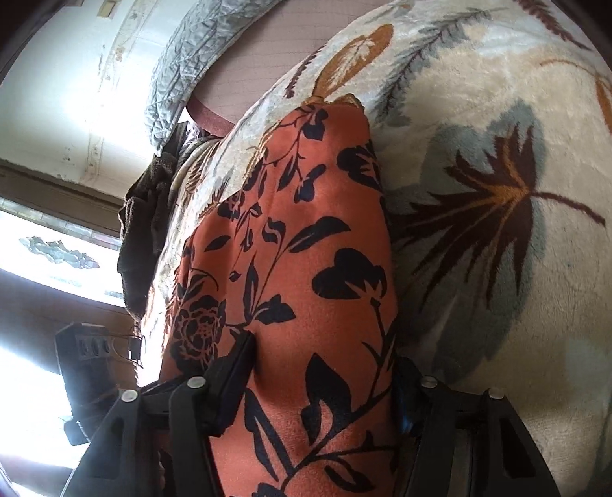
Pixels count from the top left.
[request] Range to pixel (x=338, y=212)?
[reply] 105 mm.
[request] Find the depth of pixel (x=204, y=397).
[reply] 67 mm.
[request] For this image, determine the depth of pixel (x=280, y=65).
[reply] 427 mm.
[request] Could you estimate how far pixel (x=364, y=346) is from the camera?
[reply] 78 mm.
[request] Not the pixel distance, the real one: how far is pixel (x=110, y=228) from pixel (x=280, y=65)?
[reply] 1210 mm.
